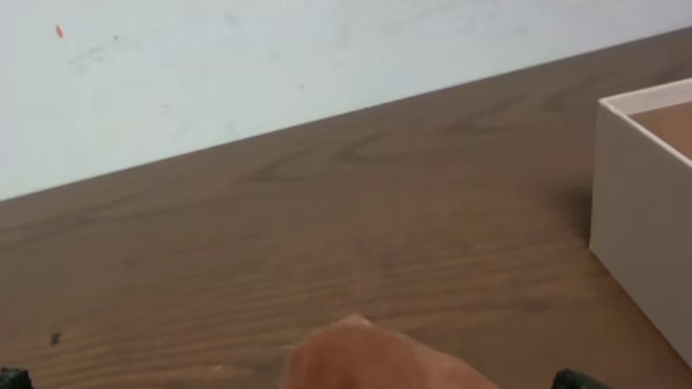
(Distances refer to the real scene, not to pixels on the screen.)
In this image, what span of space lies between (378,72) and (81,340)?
40.0cm

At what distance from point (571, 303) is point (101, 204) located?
44.5cm

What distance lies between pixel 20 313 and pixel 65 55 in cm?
27.4

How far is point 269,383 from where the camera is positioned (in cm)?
30.9

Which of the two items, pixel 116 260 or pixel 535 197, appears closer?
pixel 535 197

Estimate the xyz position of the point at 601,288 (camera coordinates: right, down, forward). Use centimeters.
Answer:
(14.8, 5.6, 33.2)

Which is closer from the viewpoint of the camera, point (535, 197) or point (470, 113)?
point (535, 197)

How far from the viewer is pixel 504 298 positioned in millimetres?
337

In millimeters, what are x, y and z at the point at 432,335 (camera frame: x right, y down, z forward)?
(50, 83, 321)

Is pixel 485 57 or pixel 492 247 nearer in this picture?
pixel 492 247

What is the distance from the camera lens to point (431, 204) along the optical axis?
0.43 m

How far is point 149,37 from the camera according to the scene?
53.7 cm

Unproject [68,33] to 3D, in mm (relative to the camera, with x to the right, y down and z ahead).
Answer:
(-283, -164, 521)

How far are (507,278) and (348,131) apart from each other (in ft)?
0.89

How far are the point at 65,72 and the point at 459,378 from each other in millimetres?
515

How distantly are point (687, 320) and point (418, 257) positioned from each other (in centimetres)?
16.0

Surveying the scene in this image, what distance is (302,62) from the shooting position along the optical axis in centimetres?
57.7

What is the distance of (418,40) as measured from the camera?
0.59 metres

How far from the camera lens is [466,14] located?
22.89 inches

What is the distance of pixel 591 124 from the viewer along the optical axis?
49.4 centimetres

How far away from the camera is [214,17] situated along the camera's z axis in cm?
53.8

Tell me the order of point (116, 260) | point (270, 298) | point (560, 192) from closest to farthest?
point (270, 298), point (560, 192), point (116, 260)

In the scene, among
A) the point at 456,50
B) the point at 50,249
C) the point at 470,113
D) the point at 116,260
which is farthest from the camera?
the point at 456,50
